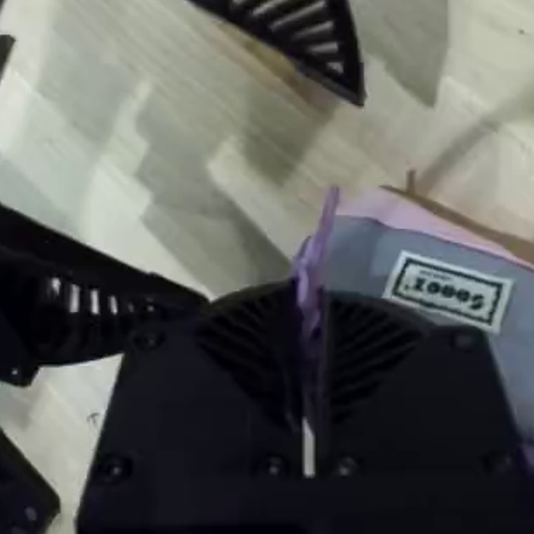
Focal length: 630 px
the white label longest dimension: 3.8 cm
the white label width: 1.7 cm
